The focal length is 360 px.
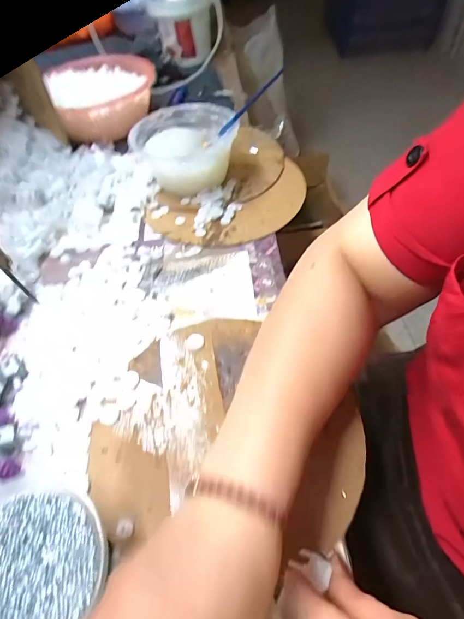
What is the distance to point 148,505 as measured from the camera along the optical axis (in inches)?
11.31

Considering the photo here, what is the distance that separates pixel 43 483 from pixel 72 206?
1.163 feet

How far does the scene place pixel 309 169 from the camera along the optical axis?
128.7 cm

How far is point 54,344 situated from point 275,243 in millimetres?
276

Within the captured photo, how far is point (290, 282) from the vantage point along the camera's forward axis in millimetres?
284

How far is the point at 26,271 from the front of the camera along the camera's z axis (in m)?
0.446

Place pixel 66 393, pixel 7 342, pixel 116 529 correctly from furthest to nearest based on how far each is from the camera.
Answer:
pixel 7 342, pixel 66 393, pixel 116 529

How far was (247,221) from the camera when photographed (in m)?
0.479

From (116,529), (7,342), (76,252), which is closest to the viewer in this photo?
(116,529)

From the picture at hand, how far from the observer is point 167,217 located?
492 mm

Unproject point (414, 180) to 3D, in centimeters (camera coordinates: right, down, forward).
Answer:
(11.0, -7.8, 21.9)

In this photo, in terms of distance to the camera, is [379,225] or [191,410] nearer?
[379,225]

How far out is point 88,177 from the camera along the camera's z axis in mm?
512

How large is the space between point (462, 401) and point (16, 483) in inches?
13.07

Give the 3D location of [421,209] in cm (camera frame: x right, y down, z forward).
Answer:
(11.3, -5.9, 21.6)

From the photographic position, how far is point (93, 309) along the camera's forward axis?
0.403 meters

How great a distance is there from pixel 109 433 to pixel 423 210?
29.8cm

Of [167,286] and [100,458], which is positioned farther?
[167,286]

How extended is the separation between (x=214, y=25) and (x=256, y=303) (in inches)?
38.12

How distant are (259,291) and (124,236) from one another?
20.9 centimetres

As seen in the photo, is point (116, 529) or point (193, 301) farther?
point (193, 301)

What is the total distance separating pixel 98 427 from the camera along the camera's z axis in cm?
32.5

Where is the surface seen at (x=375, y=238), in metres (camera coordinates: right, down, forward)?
(0.098, -0.048, 0.247)
